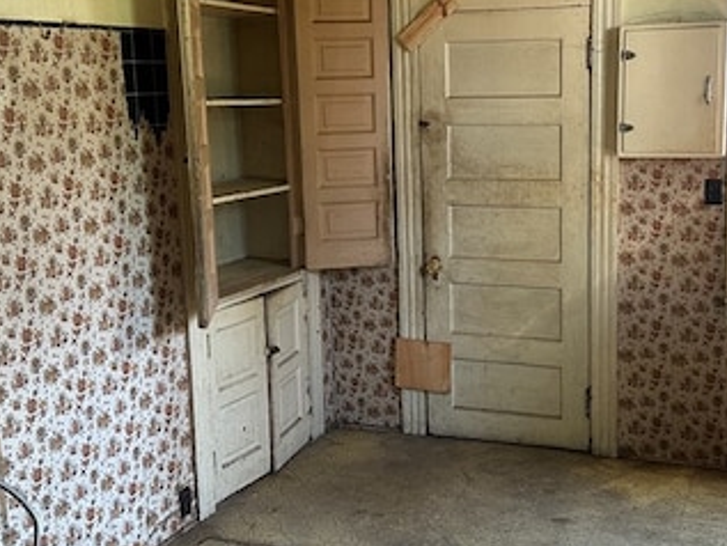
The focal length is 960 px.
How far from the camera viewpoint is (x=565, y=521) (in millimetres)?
3555

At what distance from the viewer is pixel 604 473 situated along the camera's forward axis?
156 inches

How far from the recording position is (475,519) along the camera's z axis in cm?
362

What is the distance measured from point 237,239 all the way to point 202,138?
1.12 meters

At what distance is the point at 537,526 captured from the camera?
139 inches

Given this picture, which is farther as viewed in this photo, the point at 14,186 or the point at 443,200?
the point at 443,200

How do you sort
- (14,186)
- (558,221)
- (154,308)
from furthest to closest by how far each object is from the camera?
(558,221) → (154,308) → (14,186)

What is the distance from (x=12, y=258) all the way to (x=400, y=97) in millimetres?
1968

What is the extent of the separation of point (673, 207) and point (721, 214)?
0.63 ft

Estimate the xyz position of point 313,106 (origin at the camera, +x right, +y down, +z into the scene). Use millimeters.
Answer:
(-208, -703, 4067)

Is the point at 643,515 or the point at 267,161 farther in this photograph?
the point at 267,161

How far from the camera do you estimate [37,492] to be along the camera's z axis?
2.96 metres

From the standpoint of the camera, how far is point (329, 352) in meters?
4.60

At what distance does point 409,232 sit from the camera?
434 centimetres

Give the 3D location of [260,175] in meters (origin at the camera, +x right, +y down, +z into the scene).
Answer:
(-0.45, -0.44, 4.33)

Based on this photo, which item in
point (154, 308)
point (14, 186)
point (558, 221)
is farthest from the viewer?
point (558, 221)

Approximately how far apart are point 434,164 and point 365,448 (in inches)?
52.0

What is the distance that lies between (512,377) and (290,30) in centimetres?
179

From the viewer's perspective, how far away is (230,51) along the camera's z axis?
14.0 ft

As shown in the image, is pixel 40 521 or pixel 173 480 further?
pixel 173 480

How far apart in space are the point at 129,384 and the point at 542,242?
1827mm

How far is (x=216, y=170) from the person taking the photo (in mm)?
4178

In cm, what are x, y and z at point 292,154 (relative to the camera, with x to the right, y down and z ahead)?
(-30, -50, 412)
